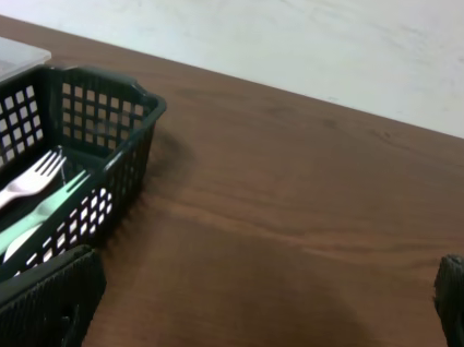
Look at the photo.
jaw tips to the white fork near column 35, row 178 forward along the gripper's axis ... 20.3 cm
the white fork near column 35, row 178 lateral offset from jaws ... left 20.9 cm
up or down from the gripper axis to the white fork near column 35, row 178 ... down
